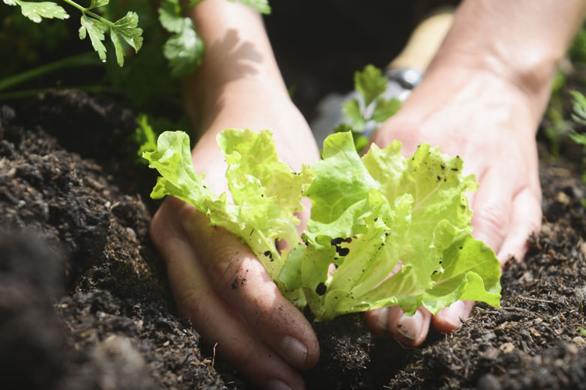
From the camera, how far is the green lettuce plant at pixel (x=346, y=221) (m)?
0.330 meters from the camera.
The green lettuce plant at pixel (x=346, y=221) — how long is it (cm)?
About 17.1 centimeters.
